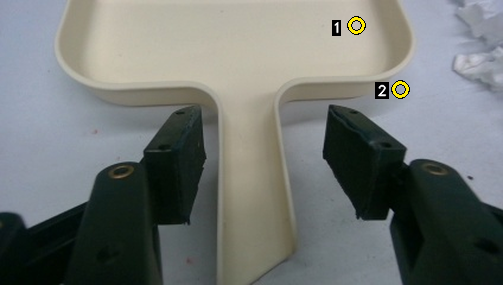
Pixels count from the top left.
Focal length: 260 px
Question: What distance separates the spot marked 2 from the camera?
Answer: Roughly 13.8 cm.

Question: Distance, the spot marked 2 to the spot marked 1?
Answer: The distance is about 4.9 cm.

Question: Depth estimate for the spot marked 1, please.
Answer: 15.6 cm, roughly.

